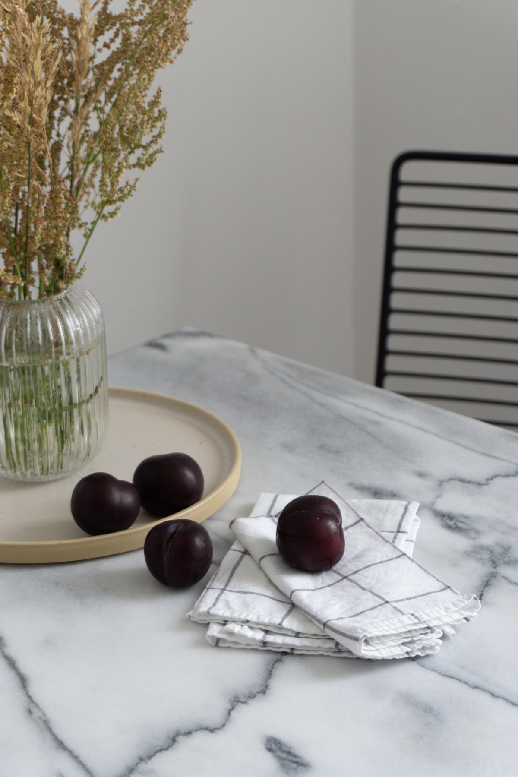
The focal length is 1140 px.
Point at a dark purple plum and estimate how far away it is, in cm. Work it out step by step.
Location: (311, 533)
Edge pixels: (307, 494), (313, 571)
Size in pixels = √((313 - 307)² + (571 - 494)²) = 77 px
Real size ≈ 5.7 cm
Distance from the camera = focal length × real size / size in pixels = 1140 × 5.7 / 77 = 84.4 cm
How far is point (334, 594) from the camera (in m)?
0.82
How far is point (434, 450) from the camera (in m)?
1.07
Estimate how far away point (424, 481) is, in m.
1.01
